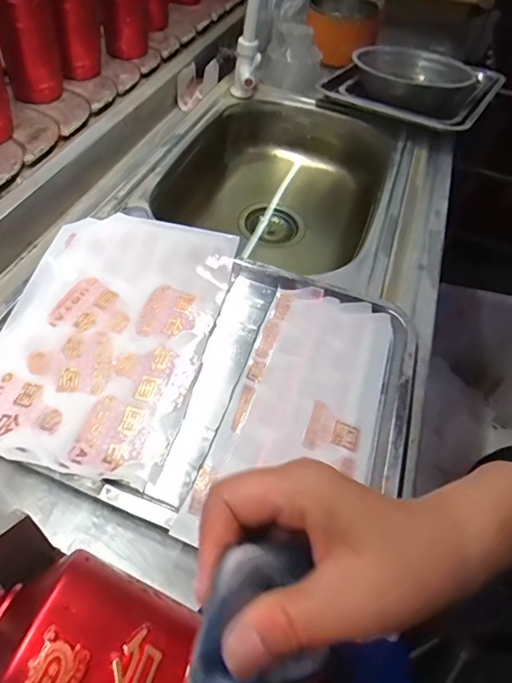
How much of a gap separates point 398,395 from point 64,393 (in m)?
0.295

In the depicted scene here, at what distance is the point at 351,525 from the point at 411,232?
474 mm

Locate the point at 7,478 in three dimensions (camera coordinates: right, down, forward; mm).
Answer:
(-195, 107, 374)

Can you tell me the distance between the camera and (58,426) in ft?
1.284

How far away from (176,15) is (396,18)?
1.755ft

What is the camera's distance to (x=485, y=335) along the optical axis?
128.8 centimetres

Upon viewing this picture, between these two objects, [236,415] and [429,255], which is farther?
[429,255]

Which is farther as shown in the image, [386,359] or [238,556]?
[386,359]

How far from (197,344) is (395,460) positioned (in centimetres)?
20.2

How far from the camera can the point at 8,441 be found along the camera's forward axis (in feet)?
1.203

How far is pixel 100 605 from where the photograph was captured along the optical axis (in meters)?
0.226

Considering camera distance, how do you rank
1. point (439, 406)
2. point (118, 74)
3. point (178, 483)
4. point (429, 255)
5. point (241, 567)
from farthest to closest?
point (439, 406) > point (118, 74) > point (429, 255) > point (178, 483) > point (241, 567)

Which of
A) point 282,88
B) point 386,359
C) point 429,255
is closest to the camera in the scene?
point 386,359

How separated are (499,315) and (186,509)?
1.126 m

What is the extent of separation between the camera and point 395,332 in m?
0.495

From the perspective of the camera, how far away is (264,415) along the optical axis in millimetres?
428

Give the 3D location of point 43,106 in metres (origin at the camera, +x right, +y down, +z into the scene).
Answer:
(-0.314, -0.349, 0.654)

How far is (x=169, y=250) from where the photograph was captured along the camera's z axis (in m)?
0.522

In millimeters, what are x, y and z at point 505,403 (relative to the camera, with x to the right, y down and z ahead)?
(657, 158, 1338)

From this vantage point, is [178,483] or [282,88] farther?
[282,88]

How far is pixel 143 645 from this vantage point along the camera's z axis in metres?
0.211

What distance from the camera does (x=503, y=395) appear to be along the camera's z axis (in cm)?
133.4

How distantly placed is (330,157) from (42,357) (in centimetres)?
63.6
